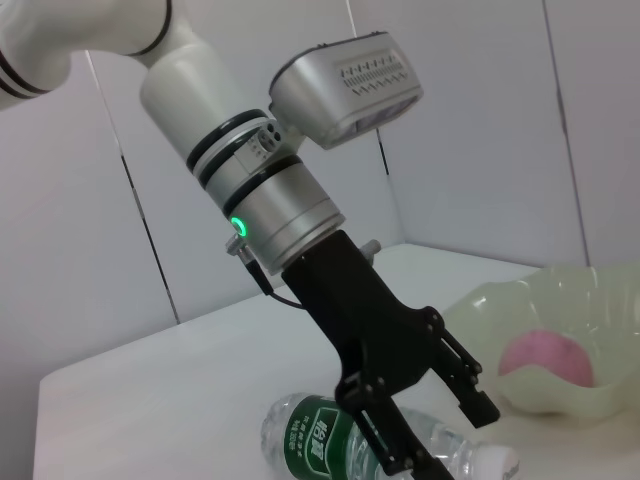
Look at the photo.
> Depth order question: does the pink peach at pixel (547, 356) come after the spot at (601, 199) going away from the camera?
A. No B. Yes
A. No
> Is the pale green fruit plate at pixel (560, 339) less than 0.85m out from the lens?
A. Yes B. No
A. Yes
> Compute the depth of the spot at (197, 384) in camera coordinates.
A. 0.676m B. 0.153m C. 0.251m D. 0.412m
A. 0.676m
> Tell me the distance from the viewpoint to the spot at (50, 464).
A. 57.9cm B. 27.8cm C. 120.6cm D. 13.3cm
A. 57.9cm
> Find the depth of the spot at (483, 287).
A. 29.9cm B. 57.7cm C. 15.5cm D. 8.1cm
B. 57.7cm
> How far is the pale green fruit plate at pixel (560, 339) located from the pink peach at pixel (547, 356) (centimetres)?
2.1cm
